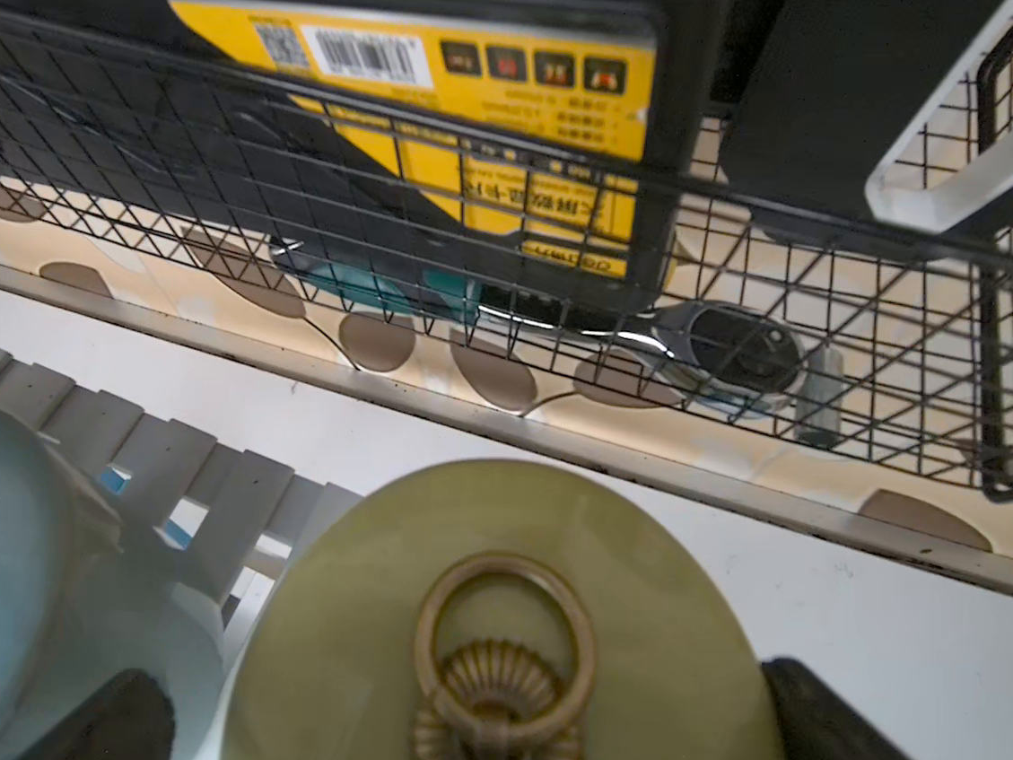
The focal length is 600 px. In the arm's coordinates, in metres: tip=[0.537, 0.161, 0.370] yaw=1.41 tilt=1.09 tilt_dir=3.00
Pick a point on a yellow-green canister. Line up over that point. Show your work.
Yellow-green canister: pixel (502, 675)
Spot straight below the gripper: (449, 705)
Gap right in the image ≈ 0.007 m
Gap up in the image ≈ -0.001 m
Image right, in the arm's axes = (cos(yaw), sin(yaw)) = (cos(1.41), sin(1.41)) = (0.160, 0.987)
Image up, in the arm's axes = (-sin(yaw), cos(yaw)) = (-0.987, 0.160)
Move = gap right × image right + gap up × image up = 0.007 × (0.160, 0.987) + (-0.001) × (-0.987, 0.160) = (0.002, 0.007) m
Target = tip + move = (0.537, 0.161) + (0.002, 0.007) = (0.539, 0.168) m
Distance to move = √(0.002² + 0.007²) = 0.007 m
Lined up to begin with (within 0.02 m)? 0.007 < 0.02, so yes
